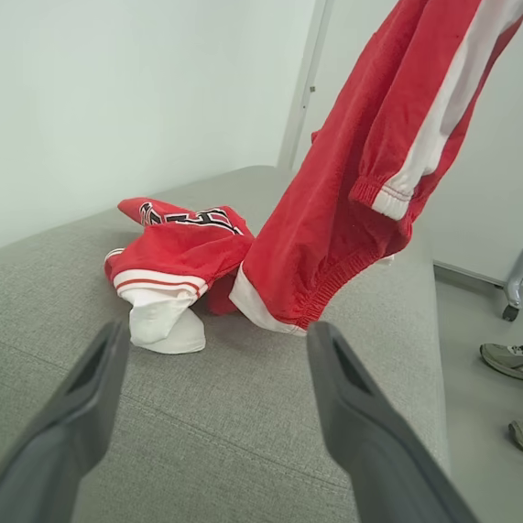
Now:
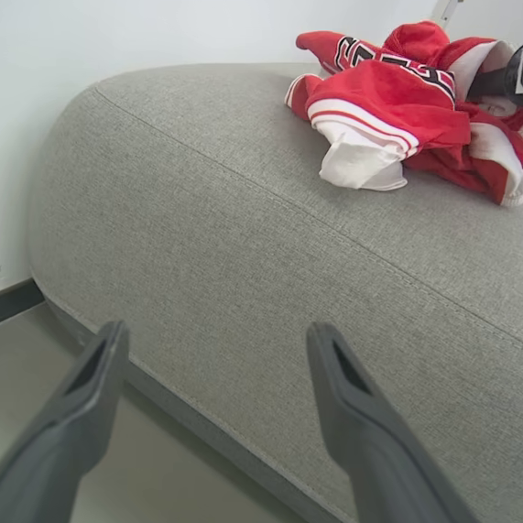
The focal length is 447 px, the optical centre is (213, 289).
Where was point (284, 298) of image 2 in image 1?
[108, 472]
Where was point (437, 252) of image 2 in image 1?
[231, 404]
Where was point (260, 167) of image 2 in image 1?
[70, 352]
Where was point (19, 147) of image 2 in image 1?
out of view
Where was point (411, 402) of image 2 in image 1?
out of view
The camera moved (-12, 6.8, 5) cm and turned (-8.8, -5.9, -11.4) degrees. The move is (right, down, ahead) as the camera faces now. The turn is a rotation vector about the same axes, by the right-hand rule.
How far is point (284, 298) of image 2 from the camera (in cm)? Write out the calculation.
Same point in image 1: (108, 472)
Lens distortion: small
Corrected for the turn = (108, 472) rotated by (8.8, 5.9, 11.4) degrees = (134, 376)
Disparity in x = 134 - 284 = -150 px
Pixels from centre = 134 - 213 = -79 px
Depth = (focal length * move right - pixels from centre * move ahead) / disparity = (447 * (-12) - (-79) * 5) / (-150) = (-5364 - (-395)) / (-150) = -4969 / (-150) = 33.1 cm
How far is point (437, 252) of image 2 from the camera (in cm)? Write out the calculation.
Same point in image 1: (231, 404)
Lens distortion: small
Corrected for the turn = (231, 404) rotated by (8.8, 5.9, 11.4) degrees = (260, 340)
Disparity in x = 260 - 437 = -177 px
Pixels from centre = 260 - 213 = 47 px
Depth = (focal length * move right - pixels from centre * move ahead) / disparity = (447 * (-12) - 47 * 5) / (-177) = (-5364 - 235) / (-177) = -5599 / (-177) = 31.6 cm
